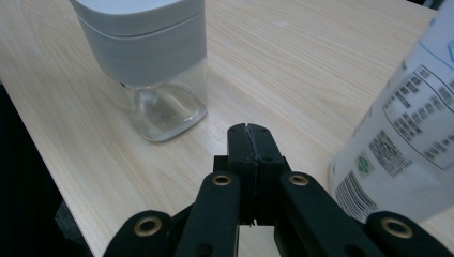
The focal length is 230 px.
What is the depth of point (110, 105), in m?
0.23
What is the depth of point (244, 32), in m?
0.33
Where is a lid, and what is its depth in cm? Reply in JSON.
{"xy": [120, 18], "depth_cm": 12.0}
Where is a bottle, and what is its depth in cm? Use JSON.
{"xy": [146, 34], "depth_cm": 13.0}
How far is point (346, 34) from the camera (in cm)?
34.0
